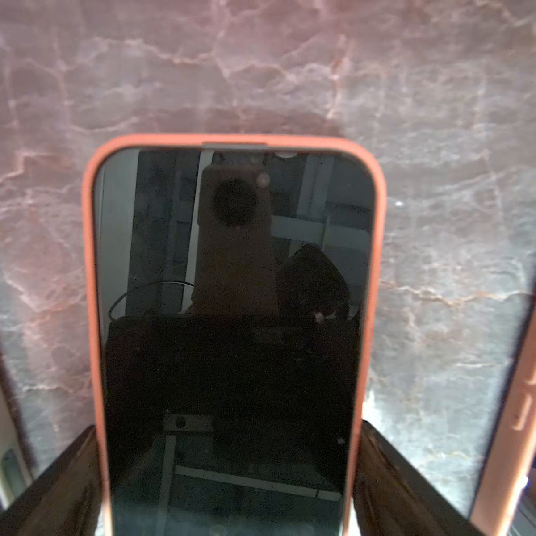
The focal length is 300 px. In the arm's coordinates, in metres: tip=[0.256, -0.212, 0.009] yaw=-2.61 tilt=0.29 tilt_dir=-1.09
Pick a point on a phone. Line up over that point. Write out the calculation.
Phone: pixel (235, 228)
Spot straight below the gripper: (227, 435)
Error right in the image: about 0.002 m
Error up in the image: about 0.061 m
Image right, in the arm's axes = (cos(yaw), sin(yaw)) = (cos(-2.61), sin(-2.61)) = (-0.862, -0.507)
Image up, in the arm's axes = (-sin(yaw), cos(yaw)) = (0.507, -0.862)
Move = error right * image right + error up * image up = 0.002 * (-0.862, -0.507) + 0.061 * (0.507, -0.862) = (0.029, -0.054) m
Goal = tip + move = (0.256, -0.212) + (0.029, -0.054) = (0.285, -0.266) m
Length of the move = sqrt(0.029^2 + (-0.054)^2) = 0.061 m
Lined up to begin with (within 0.02 m)? 0.061 >= 0.02, so no
